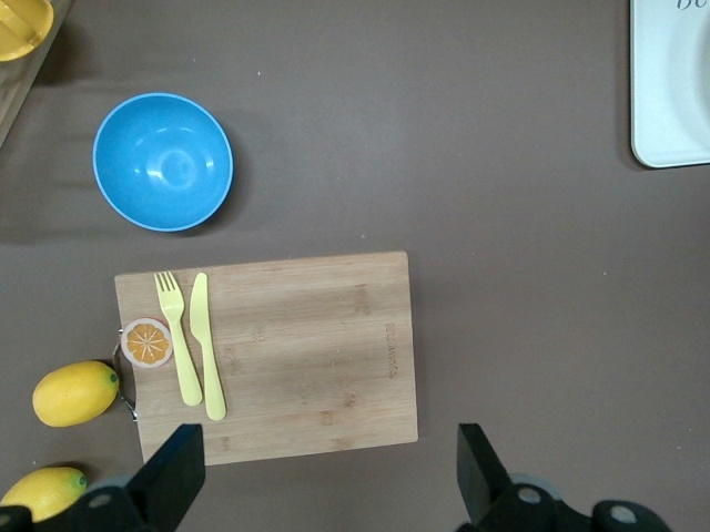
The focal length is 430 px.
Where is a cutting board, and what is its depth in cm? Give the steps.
Pixel: (312, 333)
Opposite edges: (134, 371), (412, 348)
Apparent size = sqrt((412 - 134)^2 + (371 - 348)^2) = 279 px
Actual size ≈ 32.1 cm
Distance from the camera = focal length * actual size / apparent size = 430 * 32.1 / 279 = 49.5 cm
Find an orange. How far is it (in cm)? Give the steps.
Pixel: (146, 343)
Opposite edges: (121, 343), (171, 343)
Apparent size = 171 - 121 = 50 px
Actual size ≈ 5.5 cm
Distance from the camera = focal length * actual size / apparent size = 430 * 5.5 / 50 = 47.3 cm
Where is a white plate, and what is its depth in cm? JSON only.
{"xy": [669, 28], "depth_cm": 49.8}
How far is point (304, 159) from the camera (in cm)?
48.5
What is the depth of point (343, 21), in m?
0.469
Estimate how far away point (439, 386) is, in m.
0.536
